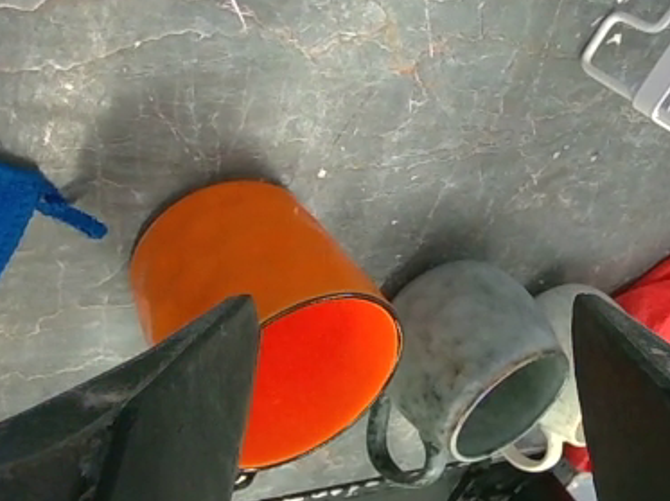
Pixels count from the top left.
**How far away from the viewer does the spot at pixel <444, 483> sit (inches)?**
23.5

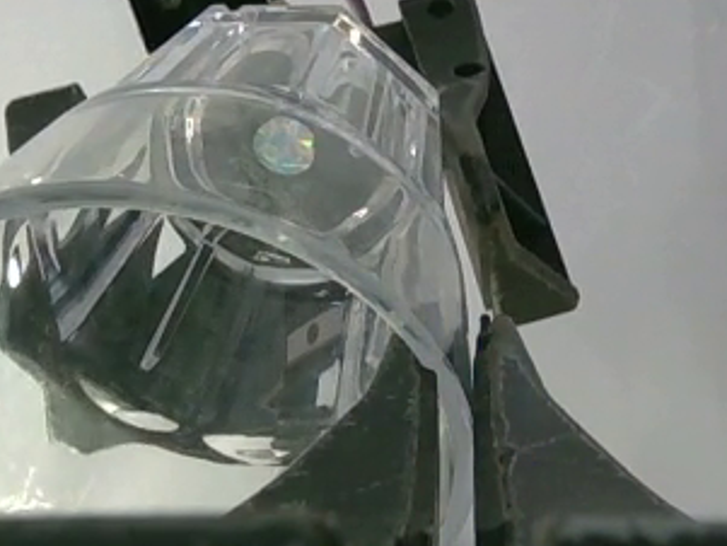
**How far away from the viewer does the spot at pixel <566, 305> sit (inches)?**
8.9

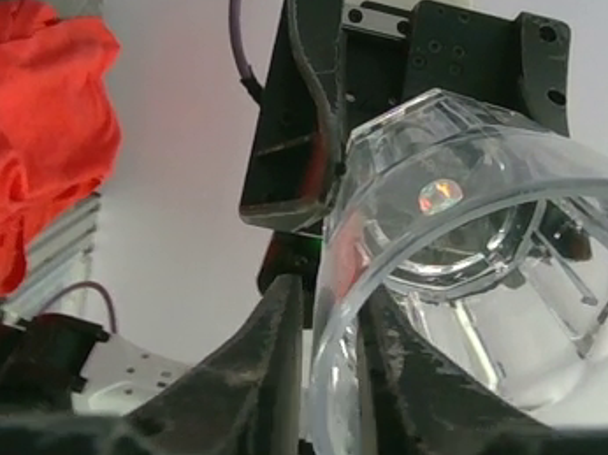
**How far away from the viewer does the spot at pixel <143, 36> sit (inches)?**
33.1

